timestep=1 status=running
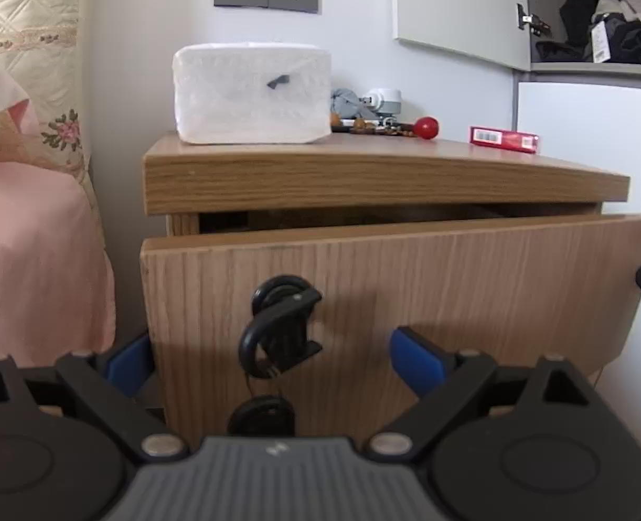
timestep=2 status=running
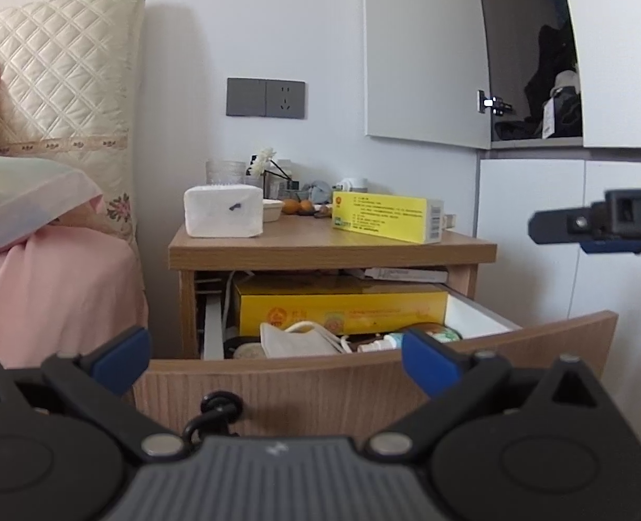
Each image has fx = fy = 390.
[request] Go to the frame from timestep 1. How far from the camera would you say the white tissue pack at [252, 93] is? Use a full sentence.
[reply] The range from the camera to the white tissue pack at [252, 93] is 19.1 centimetres.
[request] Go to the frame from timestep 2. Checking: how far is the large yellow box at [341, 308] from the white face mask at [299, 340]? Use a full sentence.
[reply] distance from the large yellow box at [341, 308] to the white face mask at [299, 340] is roughly 7.7 centimetres
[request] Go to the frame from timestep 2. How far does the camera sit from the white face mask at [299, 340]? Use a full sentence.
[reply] Seen from the camera, the white face mask at [299, 340] lies at a depth of 38.7 centimetres.
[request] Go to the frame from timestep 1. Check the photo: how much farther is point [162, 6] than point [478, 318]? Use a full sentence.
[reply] Along the viewing axis, point [162, 6] lies beyond point [478, 318] by 29.2 centimetres.
